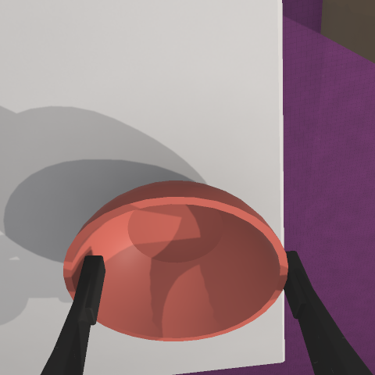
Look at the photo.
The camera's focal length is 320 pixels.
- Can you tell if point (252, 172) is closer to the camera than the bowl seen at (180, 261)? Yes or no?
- yes
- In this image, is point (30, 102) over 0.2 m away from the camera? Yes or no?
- no
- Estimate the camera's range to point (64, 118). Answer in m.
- 0.120 m
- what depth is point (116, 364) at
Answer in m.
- 0.234 m
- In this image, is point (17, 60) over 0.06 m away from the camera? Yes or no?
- yes
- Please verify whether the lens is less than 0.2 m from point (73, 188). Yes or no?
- yes
